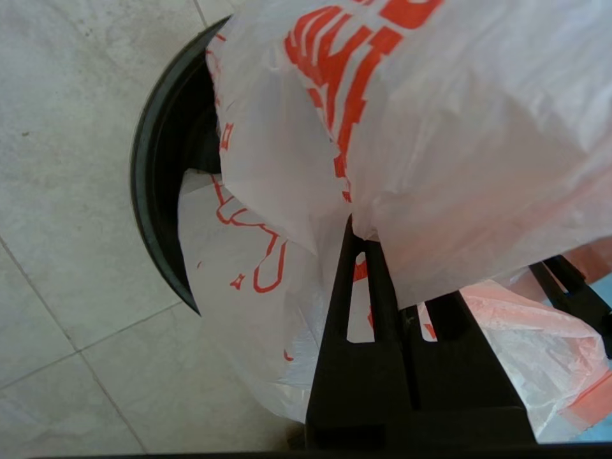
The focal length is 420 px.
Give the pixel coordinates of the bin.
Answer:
(159, 185)

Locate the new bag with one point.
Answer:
(486, 134)

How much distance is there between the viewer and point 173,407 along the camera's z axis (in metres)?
0.590

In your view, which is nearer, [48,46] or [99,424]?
[48,46]

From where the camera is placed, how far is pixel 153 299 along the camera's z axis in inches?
21.91

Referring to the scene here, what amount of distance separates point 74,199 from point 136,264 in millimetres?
102

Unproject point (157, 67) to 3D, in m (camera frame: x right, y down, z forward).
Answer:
(-0.173, -0.190, 0.509)

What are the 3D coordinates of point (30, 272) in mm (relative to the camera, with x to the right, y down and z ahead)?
(-316, 50, 511)

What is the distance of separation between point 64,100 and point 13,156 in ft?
0.266

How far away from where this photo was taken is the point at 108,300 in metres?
0.541

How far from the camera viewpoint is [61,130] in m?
0.493

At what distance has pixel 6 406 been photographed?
0.532m

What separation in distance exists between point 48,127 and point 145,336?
0.273 m

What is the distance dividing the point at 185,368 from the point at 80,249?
8.14 inches

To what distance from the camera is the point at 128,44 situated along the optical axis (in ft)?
1.624

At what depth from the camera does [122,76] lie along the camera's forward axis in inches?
19.66

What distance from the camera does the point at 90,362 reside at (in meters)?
0.549
